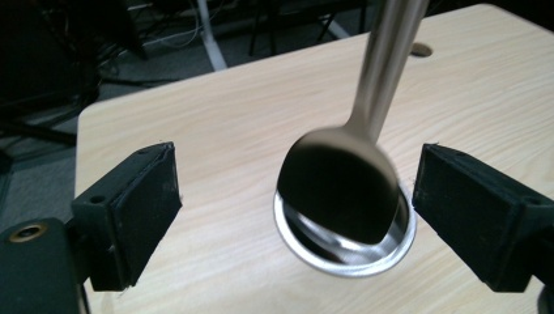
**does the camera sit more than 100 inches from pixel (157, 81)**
Nope.

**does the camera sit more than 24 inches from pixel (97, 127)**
Nope.

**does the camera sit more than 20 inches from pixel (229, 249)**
Nope.

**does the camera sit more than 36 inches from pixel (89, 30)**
Yep.

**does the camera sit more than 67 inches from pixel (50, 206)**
Nope.

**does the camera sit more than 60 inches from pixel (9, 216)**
Nope.

